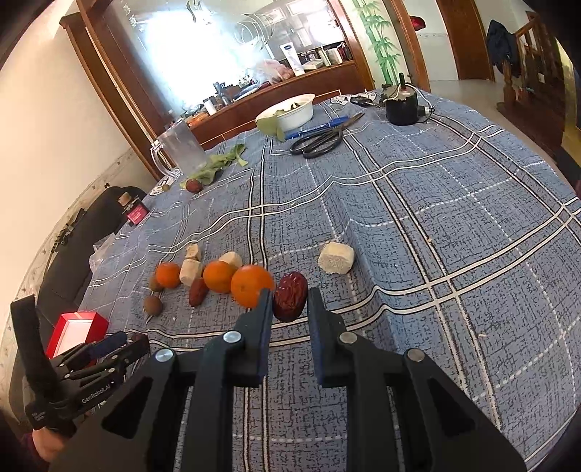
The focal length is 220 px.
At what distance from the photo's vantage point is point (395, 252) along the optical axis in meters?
0.161

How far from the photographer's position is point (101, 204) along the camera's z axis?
1.020 metres

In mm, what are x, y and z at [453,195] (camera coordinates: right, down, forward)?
(158, -42, 167)

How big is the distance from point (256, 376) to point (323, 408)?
0.075m

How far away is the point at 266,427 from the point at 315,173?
10.88 inches

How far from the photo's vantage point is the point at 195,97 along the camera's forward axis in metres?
1.093

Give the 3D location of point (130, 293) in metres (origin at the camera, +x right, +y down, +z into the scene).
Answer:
(-0.244, 0.084, 0.278)

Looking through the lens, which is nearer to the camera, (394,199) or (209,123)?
(394,199)

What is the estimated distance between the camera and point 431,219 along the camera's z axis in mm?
163

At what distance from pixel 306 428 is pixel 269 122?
0.488 metres

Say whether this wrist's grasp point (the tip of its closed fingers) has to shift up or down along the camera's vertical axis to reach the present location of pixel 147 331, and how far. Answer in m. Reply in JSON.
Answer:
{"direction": "down", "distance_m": 0.071}

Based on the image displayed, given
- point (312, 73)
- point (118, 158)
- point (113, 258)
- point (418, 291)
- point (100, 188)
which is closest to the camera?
point (418, 291)

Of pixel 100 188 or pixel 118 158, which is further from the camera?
pixel 118 158

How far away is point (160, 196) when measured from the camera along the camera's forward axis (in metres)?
0.561

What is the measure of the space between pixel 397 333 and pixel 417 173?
6.99 inches

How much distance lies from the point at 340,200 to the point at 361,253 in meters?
0.073

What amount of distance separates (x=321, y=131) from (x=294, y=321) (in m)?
0.349

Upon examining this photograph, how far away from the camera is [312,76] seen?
0.715m

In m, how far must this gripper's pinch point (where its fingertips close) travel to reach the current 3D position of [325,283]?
0.049

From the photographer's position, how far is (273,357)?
0.469 feet

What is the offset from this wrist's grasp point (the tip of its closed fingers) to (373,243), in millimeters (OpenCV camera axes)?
(68, -34, 41)

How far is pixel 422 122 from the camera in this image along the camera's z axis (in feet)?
0.900

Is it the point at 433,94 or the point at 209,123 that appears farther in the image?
the point at 209,123

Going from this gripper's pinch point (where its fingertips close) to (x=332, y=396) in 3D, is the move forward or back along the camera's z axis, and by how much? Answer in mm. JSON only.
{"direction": "back", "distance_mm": 22}

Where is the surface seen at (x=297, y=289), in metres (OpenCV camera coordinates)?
(0.005, 0.026, 0.114)

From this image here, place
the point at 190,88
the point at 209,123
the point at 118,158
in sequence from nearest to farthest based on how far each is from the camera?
1. the point at 209,123
2. the point at 190,88
3. the point at 118,158

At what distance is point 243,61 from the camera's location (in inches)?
34.60
